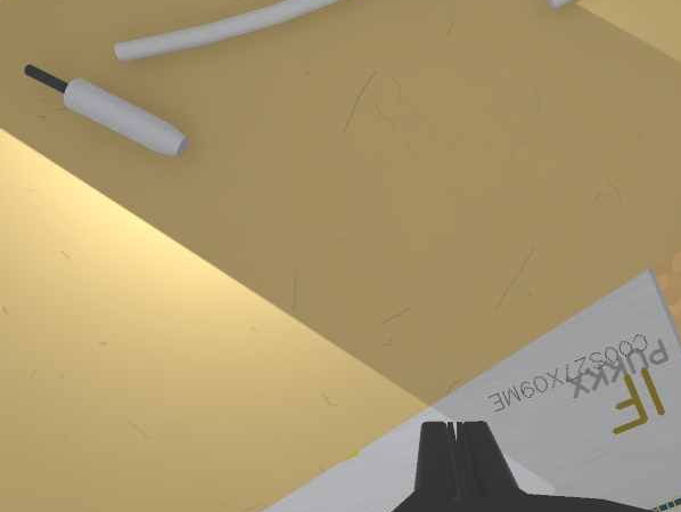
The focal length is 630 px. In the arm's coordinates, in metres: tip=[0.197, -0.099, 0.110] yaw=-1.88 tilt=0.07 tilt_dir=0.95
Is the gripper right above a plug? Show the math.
Plug: at (115, 113)
Spot straight below the gripper: (449, 337)
Error right in the picture ≈ -0.114 m
Error up in the picture ≈ 0.081 m
Picture right, in the arm's axes = (cos(yaw), sin(yaw)) = (cos(-1.88), sin(-1.88)) = (-0.304, -0.953)
Picture up, in the arm's axes = (-sin(yaw), cos(yaw)) = (0.953, -0.304)
Move = error right × picture right + error up × picture up = -0.114 × (-0.304, -0.953) + 0.081 × (0.953, -0.304) = (0.112, 0.084) m
Target = tip + move = (0.197, -0.099) + (0.112, 0.084) = (0.309, -0.015) m
Distance to move = √(0.112² + 0.084²) = 0.140 m
Lined up (within 0.02 m)? 0.140 ≥ 0.02, so no
